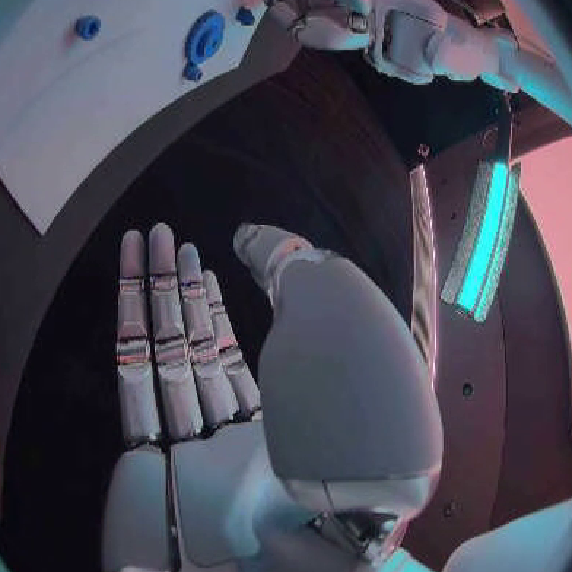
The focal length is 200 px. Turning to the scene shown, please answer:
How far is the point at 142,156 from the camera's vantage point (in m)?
0.242

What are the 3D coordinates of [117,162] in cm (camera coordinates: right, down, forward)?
(-22.1, -13.9, 18.7)

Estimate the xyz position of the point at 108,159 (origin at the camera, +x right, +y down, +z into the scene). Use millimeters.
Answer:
(-213, -131, 164)

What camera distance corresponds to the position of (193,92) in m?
0.247

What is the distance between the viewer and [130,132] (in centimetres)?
17.4

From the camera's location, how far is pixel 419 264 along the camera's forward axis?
1.725m

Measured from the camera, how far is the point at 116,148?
0.165m

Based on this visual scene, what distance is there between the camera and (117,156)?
0.178m

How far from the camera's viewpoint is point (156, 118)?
0.209m

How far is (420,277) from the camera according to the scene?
1.657 meters

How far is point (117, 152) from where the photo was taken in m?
0.173

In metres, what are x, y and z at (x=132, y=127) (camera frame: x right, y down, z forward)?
(-0.186, -0.164, 0.171)
